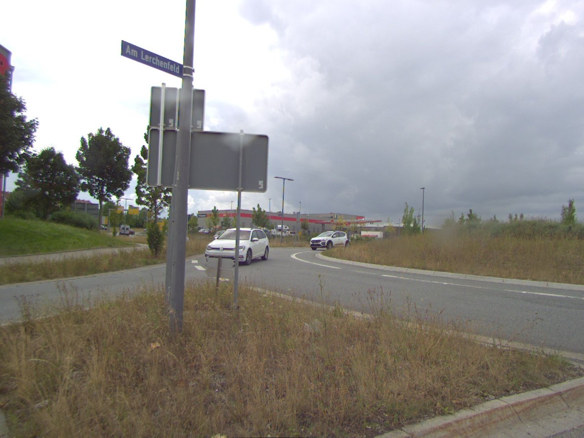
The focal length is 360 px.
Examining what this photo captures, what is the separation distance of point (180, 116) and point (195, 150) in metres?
1.60

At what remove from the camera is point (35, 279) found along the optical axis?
870cm

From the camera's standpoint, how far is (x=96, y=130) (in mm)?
26253

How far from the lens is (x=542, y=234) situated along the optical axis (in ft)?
51.2

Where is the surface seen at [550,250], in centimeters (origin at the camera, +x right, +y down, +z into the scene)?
(935, 110, 1347)

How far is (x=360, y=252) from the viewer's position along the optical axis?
55.8 ft

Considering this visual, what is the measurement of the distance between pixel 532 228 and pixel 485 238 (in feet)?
9.25

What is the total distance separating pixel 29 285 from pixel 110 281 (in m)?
1.65

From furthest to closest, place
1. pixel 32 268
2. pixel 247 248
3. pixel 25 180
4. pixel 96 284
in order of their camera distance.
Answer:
pixel 25 180
pixel 247 248
pixel 32 268
pixel 96 284

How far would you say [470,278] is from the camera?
402 inches

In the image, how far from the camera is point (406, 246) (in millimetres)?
17648

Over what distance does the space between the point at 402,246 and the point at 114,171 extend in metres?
20.6

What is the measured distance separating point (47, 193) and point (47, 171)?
2.63 metres

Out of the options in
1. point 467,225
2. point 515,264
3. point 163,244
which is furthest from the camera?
point 467,225

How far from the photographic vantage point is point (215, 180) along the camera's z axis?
5.67 meters

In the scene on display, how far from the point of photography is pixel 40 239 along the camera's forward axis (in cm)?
1654

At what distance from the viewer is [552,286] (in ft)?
30.2

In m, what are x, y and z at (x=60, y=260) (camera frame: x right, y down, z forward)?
(-7.03, 1.22, 10.61)

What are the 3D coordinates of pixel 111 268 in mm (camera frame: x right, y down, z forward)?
(-5741, 1523, 11184)

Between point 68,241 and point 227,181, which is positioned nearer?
point 227,181

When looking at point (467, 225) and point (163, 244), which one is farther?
point (467, 225)

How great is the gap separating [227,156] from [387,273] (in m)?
7.18

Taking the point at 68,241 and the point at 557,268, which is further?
the point at 68,241
